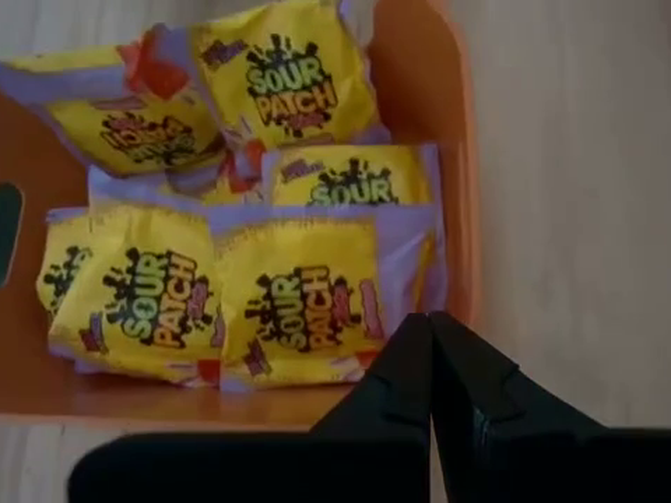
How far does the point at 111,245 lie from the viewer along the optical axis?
0.613 ft

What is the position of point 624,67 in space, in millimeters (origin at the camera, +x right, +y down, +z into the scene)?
(132, -85, 195)

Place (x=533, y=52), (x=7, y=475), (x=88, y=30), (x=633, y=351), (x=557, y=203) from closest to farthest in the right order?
(x=633, y=351), (x=557, y=203), (x=533, y=52), (x=7, y=475), (x=88, y=30)

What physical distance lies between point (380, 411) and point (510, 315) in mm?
142

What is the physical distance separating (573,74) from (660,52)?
0.125 ft

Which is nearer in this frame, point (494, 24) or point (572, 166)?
point (572, 166)

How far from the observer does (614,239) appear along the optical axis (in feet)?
0.587

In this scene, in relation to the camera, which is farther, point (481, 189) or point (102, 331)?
point (481, 189)

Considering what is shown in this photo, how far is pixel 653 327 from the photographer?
16.6 centimetres

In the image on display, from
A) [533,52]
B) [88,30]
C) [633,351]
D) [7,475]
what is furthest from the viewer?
[88,30]

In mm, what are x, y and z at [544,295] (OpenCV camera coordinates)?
(88, 19, 183)

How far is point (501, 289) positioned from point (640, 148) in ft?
0.285

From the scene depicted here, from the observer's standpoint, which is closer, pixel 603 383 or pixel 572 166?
pixel 603 383

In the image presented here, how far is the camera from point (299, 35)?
157 mm

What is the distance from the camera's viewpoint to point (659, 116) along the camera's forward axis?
18.5cm

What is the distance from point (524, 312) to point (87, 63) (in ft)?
0.641

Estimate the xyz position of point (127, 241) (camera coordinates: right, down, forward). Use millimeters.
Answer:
(-81, -4, 185)

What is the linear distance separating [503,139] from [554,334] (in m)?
0.092

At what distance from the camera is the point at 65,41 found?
0.324 metres

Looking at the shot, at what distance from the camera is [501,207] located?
198mm

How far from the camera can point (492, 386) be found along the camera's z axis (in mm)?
66

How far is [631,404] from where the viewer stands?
163 millimetres

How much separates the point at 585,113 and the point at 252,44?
0.147 metres
